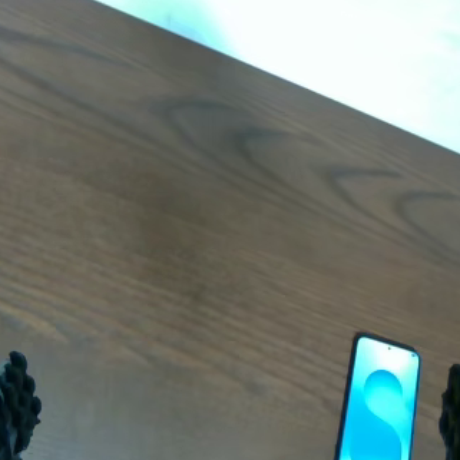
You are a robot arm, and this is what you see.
lateral move to align with the phone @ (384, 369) (centimetres; positive means right) ... 14.3
the phone ahead of fingertips along the gripper's axis (centimetres) ... 29.0
